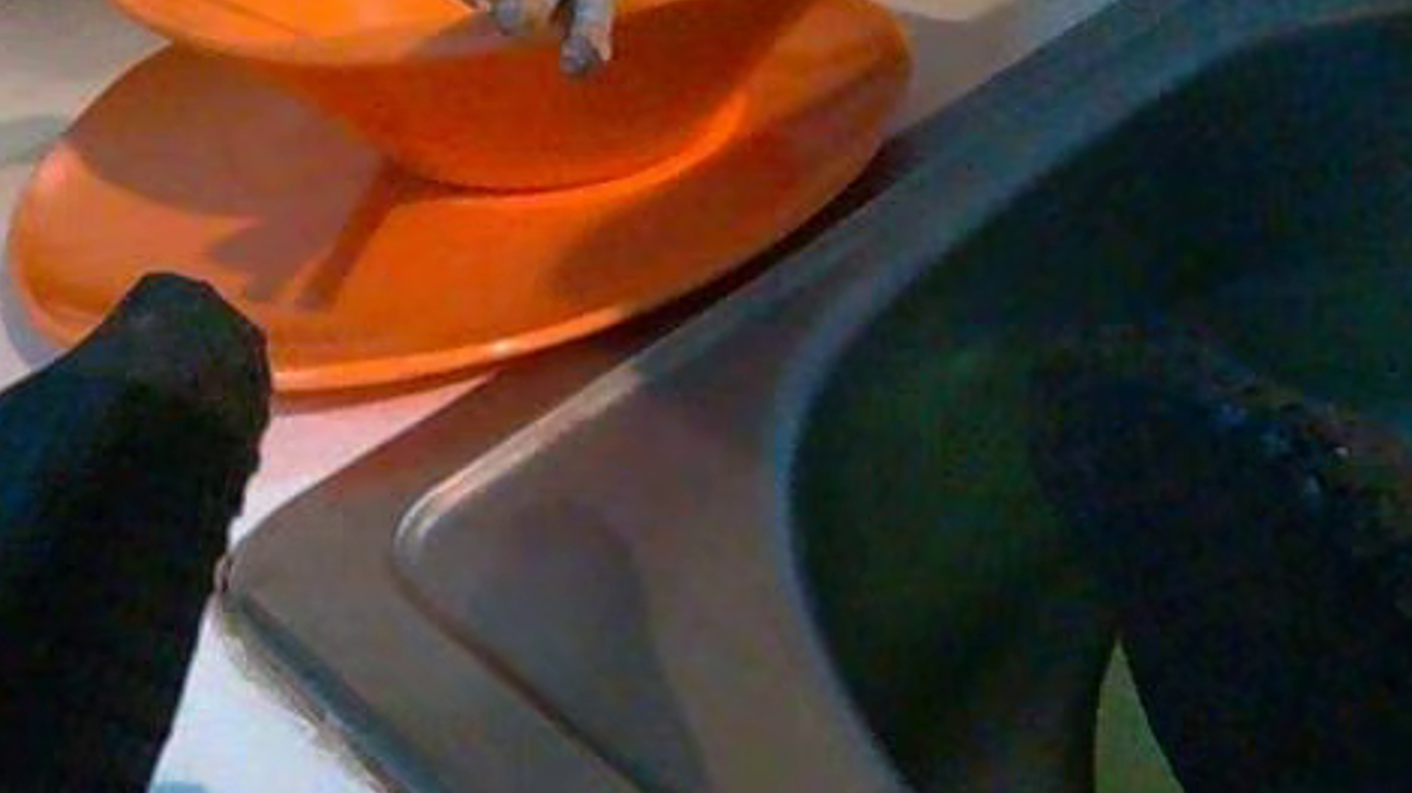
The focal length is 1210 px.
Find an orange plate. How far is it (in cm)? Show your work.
Pixel: (380, 274)
Edge pixels: (11, 240), (861, 167)
Apparent size = √((861 - 11)² + (240 - 167)²) = 853 px
Actual size ≈ 20.1 cm
Distance from the camera = focal length · actual size / apparent size = 1210 · 20.1 / 853 = 28.5 cm
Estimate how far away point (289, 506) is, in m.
0.205
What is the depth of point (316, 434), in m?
0.226
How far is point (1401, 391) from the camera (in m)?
0.371
